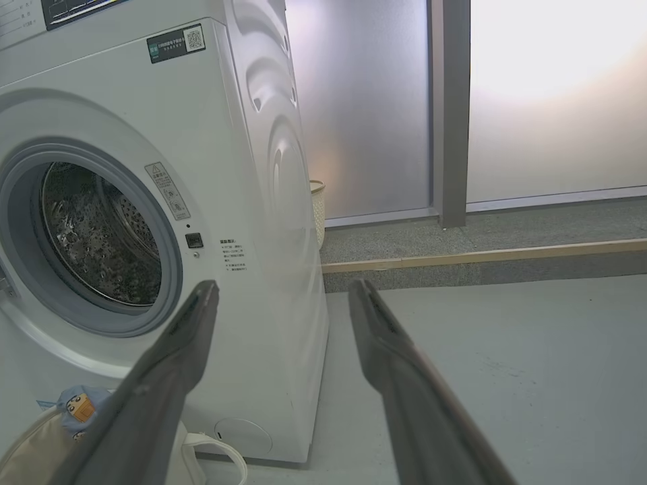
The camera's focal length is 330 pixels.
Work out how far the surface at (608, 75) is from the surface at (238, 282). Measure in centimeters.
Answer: 138.4 centimeters
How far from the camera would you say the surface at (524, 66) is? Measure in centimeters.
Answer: 115.8 centimeters
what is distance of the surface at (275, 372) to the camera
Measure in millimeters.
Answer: 510 millimeters
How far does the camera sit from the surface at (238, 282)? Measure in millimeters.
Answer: 449 millimeters
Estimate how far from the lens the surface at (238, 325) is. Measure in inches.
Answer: 18.9 inches
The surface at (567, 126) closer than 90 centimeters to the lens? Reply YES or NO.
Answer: NO
